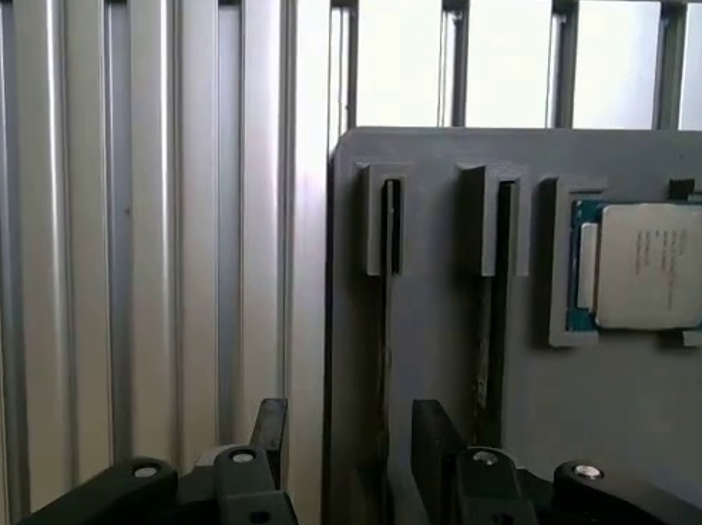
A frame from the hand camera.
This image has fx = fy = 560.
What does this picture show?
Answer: It shows a black two-fingered gripper in front of a grey holder panel mounted beside silver metal rails.
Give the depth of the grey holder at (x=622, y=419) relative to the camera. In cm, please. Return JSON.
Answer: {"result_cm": 21.3}
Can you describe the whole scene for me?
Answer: A grey panel with narrow vertical slots sits against ridged silver metal, and a square computer chip with a metal lid rests in a bracket on its right side. Two dark gripper fingers reach in from the bottom, with nothing held between them. Bright light shows through gaps in the metal along the top right.
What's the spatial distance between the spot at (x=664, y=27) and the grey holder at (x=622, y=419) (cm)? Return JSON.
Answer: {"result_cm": 14.5}
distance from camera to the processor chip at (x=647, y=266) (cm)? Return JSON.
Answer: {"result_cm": 19.4}
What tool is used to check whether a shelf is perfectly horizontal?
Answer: A spirit level
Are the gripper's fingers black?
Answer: Yes, they are black.
